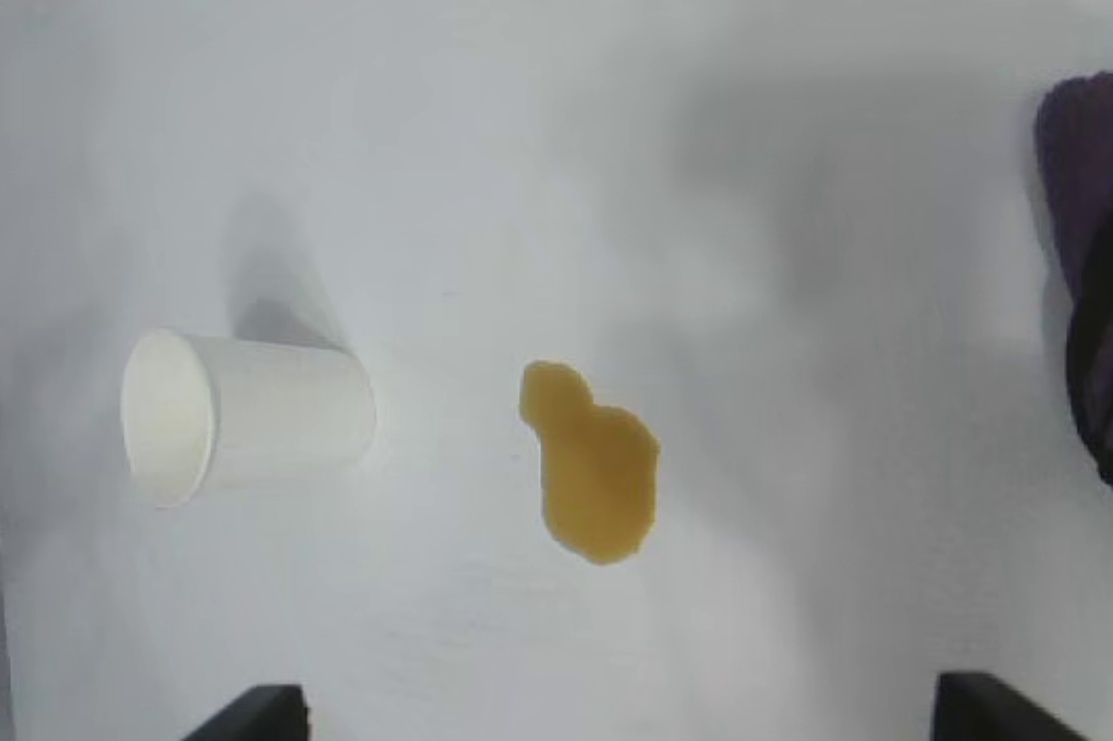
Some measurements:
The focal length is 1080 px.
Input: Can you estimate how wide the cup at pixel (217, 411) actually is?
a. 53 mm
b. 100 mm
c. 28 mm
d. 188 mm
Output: a. 53 mm
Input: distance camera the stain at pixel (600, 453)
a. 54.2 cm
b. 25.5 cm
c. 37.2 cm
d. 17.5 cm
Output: c. 37.2 cm
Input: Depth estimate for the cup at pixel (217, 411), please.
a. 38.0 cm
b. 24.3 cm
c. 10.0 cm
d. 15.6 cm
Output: a. 38.0 cm
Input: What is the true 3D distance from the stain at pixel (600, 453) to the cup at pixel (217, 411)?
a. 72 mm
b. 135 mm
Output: b. 135 mm
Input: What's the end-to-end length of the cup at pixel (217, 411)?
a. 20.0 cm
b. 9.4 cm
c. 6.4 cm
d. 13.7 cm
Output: b. 9.4 cm
